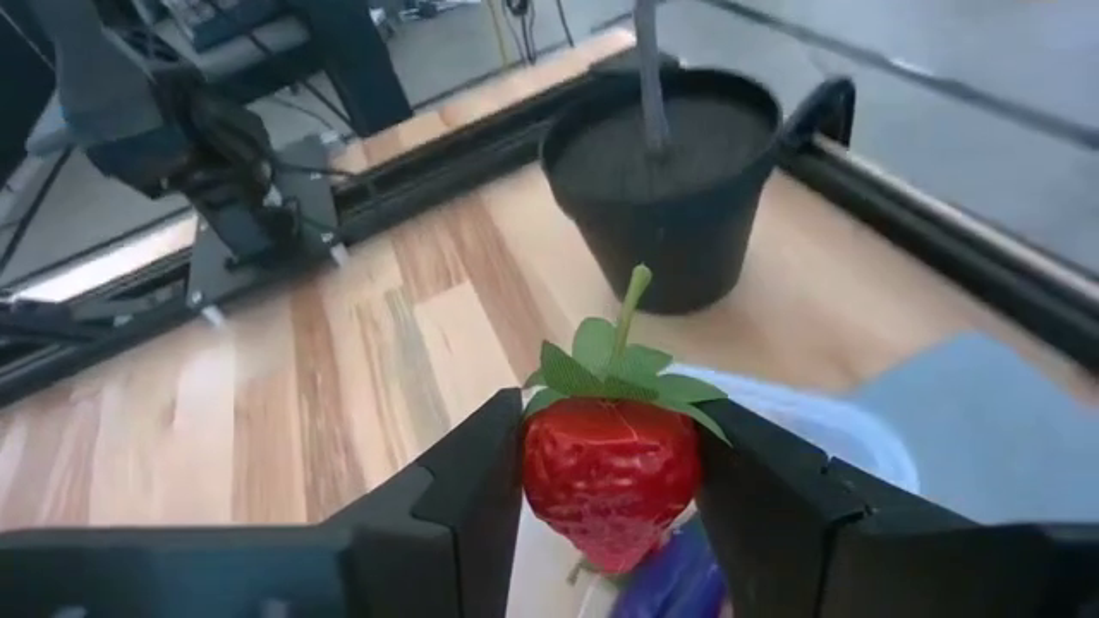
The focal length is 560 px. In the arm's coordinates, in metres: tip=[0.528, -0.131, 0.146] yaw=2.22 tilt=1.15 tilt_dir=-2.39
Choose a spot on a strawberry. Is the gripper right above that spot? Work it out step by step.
Strawberry: at (612, 469)
Where the gripper would land: (607, 407)
Error right in the image ≈ 0.001 m
Error up in the image ≈ -0.020 m
Image right, in the arm's axes = (cos(yaw), sin(yaw)) = (cos(2.22), sin(2.22)) = (-0.605, 0.797)
Image up, in the arm's axes = (-sin(yaw), cos(yaw)) = (-0.797, -0.605)
Move = error right · image right + error up · image up = 0.001 · (-0.605, 0.797) + (-0.020) · (-0.797, -0.605) = (0.015, 0.013) m
Target = tip + move = (0.528, -0.131) + (0.015, 0.013) = (0.543, -0.118) m
Distance to move = √(0.015² + 0.013²) = 0.01985 m
Lined up (within 0.02 m)? 0.01985 < 0.02, so yes
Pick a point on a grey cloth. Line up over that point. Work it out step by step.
Grey cloth: at (998, 431)
Where the gripper would land: (607, 407)
Error right in the image ≈ 0.141 m
Error up in the image ≈ 0.059 m (measured in the arm's xy plane; from this camera angle, the point appears below the landing spot)
Image right, in the arm's axes = (cos(yaw), sin(yaw)) = (cos(2.22), sin(2.22)) = (-0.605, 0.797)
Image up, in the arm's axes = (-sin(yaw), cos(yaw)) = (-0.797, -0.605)
Move = error right · image right + error up · image up = 0.141 · (-0.605, 0.797) + 0.059 · (-0.797, -0.605) = (-0.132, 0.077) m
Target = tip + move = (0.528, -0.131) + (-0.132, 0.077) = (0.396, -0.054) m
Distance to move = √((-0.132)² + 0.077²) = 0.153 m
Already lined up (within 0.02 m)? 0.153 ≥ 0.02, so no
